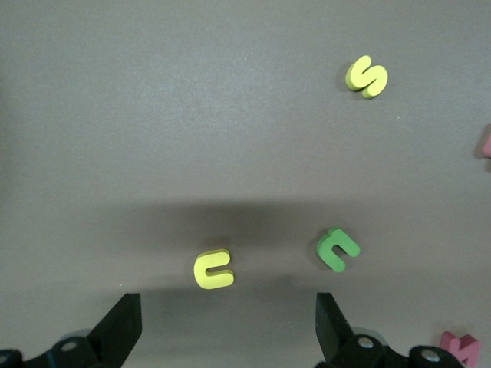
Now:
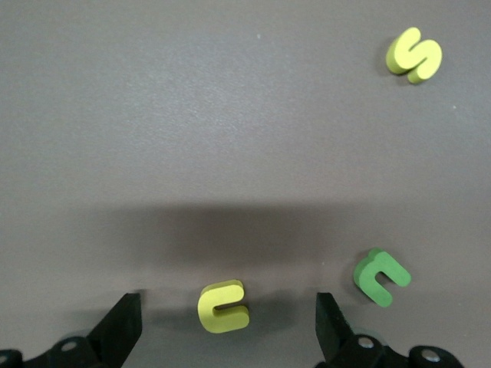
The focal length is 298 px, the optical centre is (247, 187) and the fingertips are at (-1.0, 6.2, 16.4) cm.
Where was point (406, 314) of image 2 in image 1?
[356, 279]
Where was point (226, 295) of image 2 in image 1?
[216, 260]
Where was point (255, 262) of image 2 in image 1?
[239, 235]
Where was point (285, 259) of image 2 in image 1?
[263, 235]
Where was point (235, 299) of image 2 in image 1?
[223, 263]
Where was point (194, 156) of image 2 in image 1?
[193, 151]
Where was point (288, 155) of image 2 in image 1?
[267, 152]
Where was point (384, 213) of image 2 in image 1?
[341, 200]
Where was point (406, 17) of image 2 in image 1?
[362, 45]
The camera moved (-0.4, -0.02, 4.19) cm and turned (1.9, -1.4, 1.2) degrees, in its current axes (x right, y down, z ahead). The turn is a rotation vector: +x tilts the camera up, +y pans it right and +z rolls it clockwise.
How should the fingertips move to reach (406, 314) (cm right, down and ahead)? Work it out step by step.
Match in image 1: (356, 279)
Lens distortion: small
Without the rotation = (356, 279) rotated by (-1.9, 1.4, -1.2) degrees = (368, 288)
Disparity in x = 368 - 406 = -38 px
Pixels from centre = 368 - 247 = 121 px
Depth = (focal length * move right - pixels from centre * move ahead) / disparity = (298 * (-0.4) - 121 * 4.19) / (-38) = (-119.2 - 506.99) / (-38) = -626.19 / (-38) = 16.5 cm
Right of the camera = (x - centre x) * depth / focal length = (406 - 247) * 16.5 / 298 = 8.8 cm
Down from the camera = (y - centre y) * depth / focal length = (314 - 187) * 16.5 / 298 = 7.0 cm
From the fingertips = (right, down, depth) - fingertips = (8.8, 7.0, 16.5) - (-1.0, 6.2, 16.4) = (9.8, 0.8, 0.1) cm
Between the fingers? no
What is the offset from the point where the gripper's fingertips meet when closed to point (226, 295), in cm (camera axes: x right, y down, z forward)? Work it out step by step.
Match in image 1: (216, 260)
Lens distortion: small
Without the rotation = (216, 260) rotated by (-1.9, 1.4, -1.2) degrees = (225, 271)
Disparity in y = 271 - 295 = -24 px
Pixels from centre = 271 - 187 = 84 px
Depth = (focal length * move down - pixels from centre * move ahead) / disparity = (298 * (-0.02) - 84 * 4.19) / (-24) = (-5.96 - 351.96) / (-24) = -357.92 / (-24) = 14.9 cm
Right of the camera = (x - centre x) * depth / focal length = (226 - 247) * 14.9 / 298 = -1.1 cm
Down from the camera = (y - centre y) * depth / focal length = (295 - 187) * 14.9 / 298 = 5.4 cm
From the fingertips = (right, down, depth) - fingertips = (-1.1, 5.4, 14.9) - (-1.0, 6.2, 16.4) = (-0.1, -0.8, -1.5) cm
Between the fingers? yes
